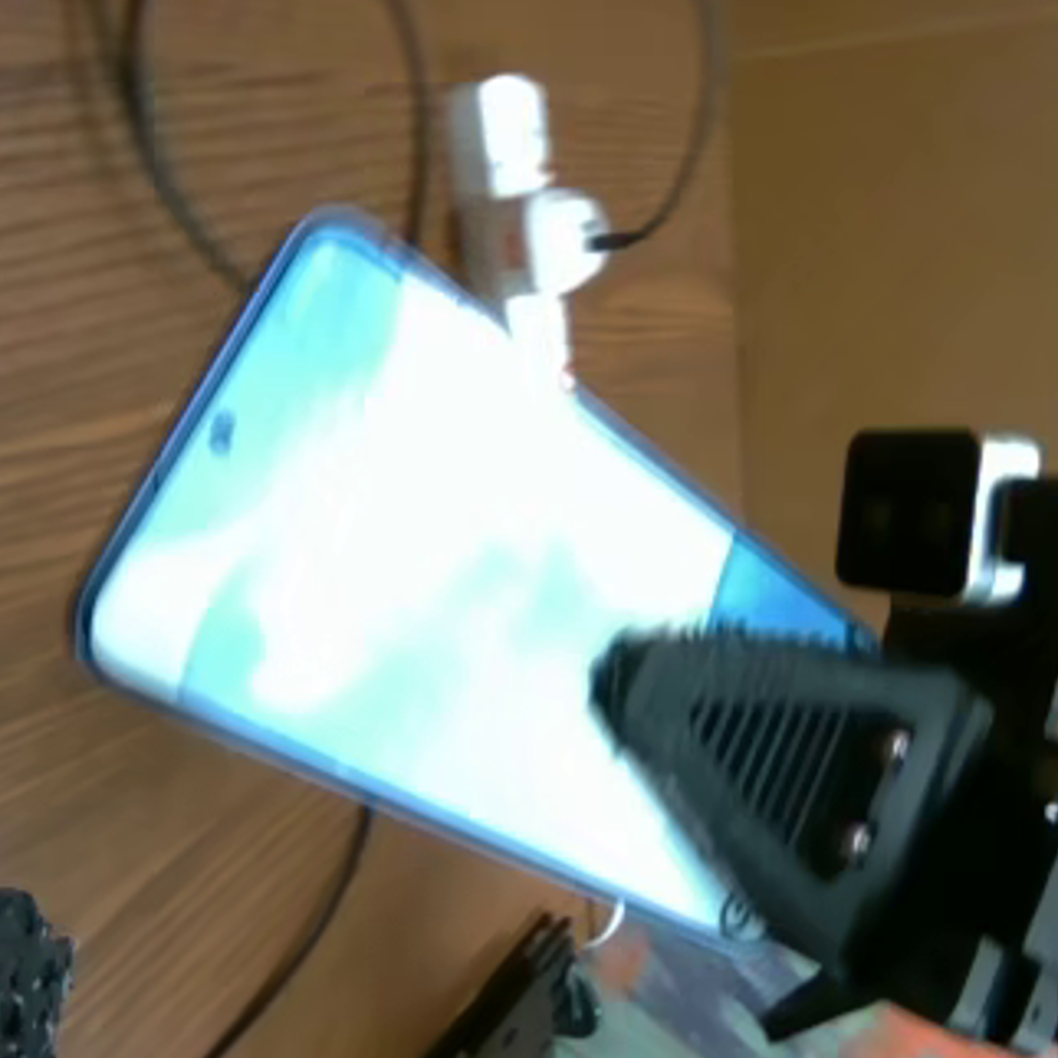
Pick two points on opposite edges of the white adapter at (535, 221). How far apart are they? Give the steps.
Actual size ≈ 7.2 cm
Edges: (464, 233), (603, 211)
Size in pixels = sqrt((603 - 464)^2 + (233 - 211)^2) = 141 px
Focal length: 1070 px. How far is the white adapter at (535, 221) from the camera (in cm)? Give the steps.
Depth = focal length * actual size / size in pixels = 1070 * 7.2 / 141 = 54.6 cm
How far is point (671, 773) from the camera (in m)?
0.208
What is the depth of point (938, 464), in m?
0.251
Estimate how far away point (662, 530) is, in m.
0.203
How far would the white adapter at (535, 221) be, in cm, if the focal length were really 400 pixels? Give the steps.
Depth = focal length * actual size / size in pixels = 400 * 7.2 / 141 = 20.4 cm
